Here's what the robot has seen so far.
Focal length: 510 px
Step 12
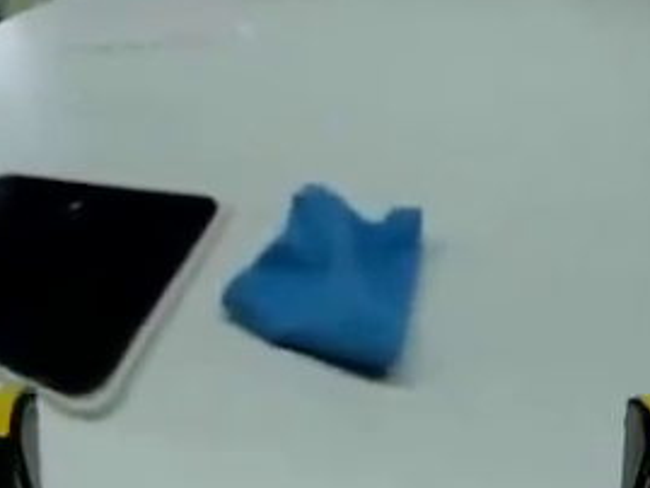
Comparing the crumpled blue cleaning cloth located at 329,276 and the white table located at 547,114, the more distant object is the white table.
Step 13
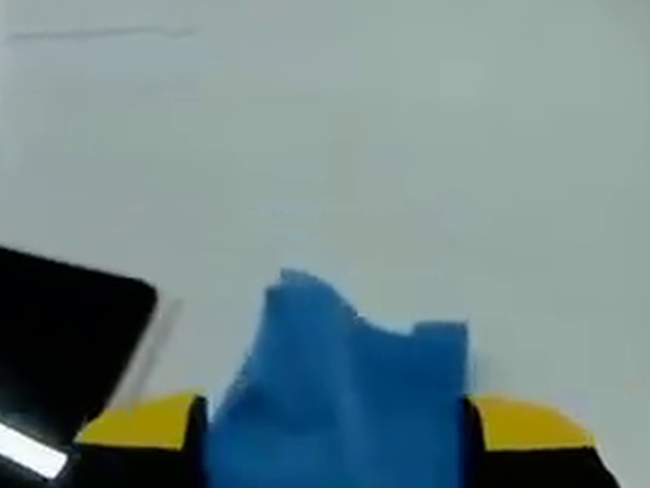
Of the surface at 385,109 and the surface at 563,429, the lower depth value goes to the surface at 563,429.
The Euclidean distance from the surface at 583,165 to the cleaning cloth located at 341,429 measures 215 mm.
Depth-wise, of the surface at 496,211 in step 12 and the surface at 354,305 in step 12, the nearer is the surface at 354,305 in step 12.
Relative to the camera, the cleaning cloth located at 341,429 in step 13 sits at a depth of 155 mm.
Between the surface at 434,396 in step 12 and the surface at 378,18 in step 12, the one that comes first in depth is the surface at 434,396 in step 12.
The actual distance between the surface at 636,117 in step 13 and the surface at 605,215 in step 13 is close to 128 mm.
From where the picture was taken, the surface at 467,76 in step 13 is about 359 mm away.
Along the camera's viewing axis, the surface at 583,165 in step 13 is 274 mm out.
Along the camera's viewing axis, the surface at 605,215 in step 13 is 241 mm out.
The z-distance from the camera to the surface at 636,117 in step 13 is 311 mm.
